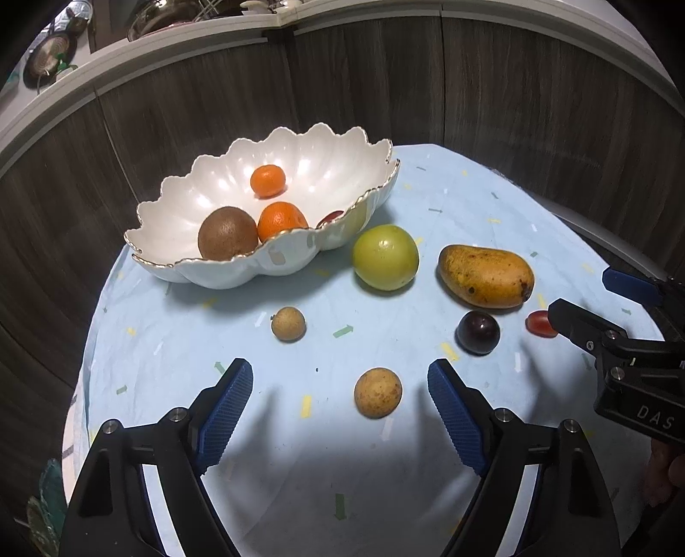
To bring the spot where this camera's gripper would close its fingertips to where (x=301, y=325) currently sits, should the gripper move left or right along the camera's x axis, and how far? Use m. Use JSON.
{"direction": "left", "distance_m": 0.025}

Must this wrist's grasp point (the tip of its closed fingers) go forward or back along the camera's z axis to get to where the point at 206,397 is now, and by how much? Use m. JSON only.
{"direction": "back", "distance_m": 0.049}

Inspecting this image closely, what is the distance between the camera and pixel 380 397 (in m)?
0.124

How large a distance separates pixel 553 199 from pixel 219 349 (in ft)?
1.793

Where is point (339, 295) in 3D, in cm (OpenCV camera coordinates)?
(0.0, 0.3, 19.8)

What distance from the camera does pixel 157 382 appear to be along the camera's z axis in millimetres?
157

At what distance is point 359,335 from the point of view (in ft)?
0.568

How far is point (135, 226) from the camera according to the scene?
14.84 inches

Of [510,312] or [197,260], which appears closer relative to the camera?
[197,260]

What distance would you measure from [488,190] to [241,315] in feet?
1.033

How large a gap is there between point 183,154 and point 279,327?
45.4cm

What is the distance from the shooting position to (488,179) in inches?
11.44

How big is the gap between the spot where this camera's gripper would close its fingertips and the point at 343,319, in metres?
0.055

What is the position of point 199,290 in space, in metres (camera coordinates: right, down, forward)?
(-0.128, -0.001, 0.217)

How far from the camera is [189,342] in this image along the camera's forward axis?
0.181m

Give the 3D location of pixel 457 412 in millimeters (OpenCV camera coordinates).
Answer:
(42, 43, 81)

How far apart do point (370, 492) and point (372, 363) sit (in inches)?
3.10

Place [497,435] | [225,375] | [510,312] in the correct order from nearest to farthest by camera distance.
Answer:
[497,435] < [225,375] < [510,312]

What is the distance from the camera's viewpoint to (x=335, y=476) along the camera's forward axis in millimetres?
114

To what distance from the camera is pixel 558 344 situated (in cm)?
13.8

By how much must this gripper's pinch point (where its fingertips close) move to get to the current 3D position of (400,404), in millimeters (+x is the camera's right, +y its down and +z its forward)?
(35, 30, 7)

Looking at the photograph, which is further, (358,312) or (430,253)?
(430,253)

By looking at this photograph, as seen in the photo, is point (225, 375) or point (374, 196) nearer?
point (225, 375)

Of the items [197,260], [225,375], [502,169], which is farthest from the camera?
[502,169]

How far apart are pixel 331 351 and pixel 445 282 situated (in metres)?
0.096

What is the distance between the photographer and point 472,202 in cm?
26.5

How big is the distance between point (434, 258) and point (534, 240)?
120 mm
